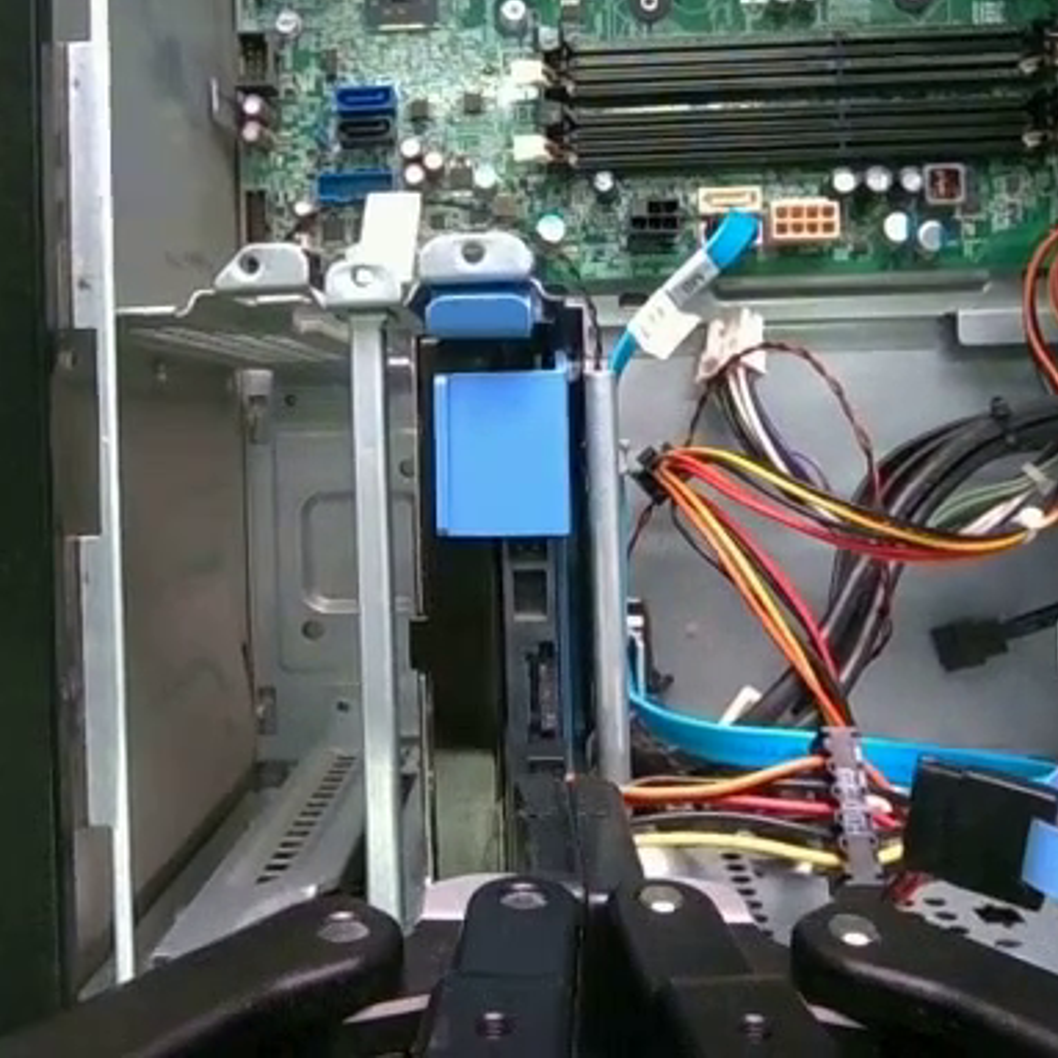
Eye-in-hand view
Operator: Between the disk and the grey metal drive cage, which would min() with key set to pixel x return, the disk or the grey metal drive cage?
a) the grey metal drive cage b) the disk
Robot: a
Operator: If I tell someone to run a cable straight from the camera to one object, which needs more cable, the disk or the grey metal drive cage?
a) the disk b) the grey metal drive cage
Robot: b
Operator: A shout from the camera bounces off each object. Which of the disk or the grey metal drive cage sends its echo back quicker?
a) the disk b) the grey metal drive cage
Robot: a
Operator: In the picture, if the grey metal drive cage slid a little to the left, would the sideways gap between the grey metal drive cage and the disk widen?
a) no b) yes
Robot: b
